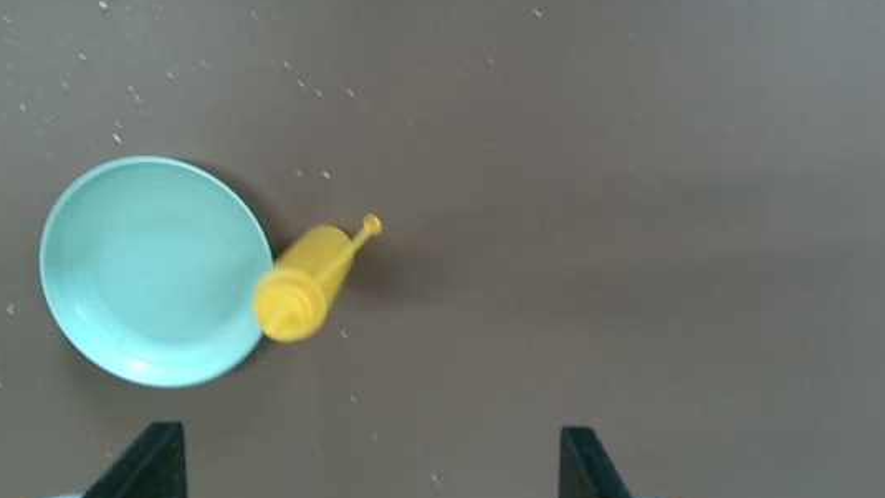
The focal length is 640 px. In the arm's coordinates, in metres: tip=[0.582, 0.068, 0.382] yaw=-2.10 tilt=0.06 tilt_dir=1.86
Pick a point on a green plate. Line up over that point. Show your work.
Green plate: pixel (153, 272)
Spot straight below the gripper: (420, 208)
Error right in the image ~ -0.233 m
Error up in the image ~ -0.054 m
Image right, in the arm's axes = (cos(yaw), sin(yaw)) = (cos(-2.10), sin(-2.10)) = (-0.505, -0.863)
Image up, in the arm's axes = (-sin(yaw), cos(yaw)) = (0.863, -0.505)
Move = error right * image right + error up * image up = -0.233 * (-0.505, -0.863) + (-0.054) * (0.863, -0.505) = (0.071, 0.228) m
New position = tip + move = (0.582, 0.068) + (0.071, 0.228) = (0.653, 0.296) m
Distance to move = sqrt(0.071**2 + 0.228**2) = 0.239 m
Already lined up (within 0.02 m)? 0.239 >= 0.02, so no
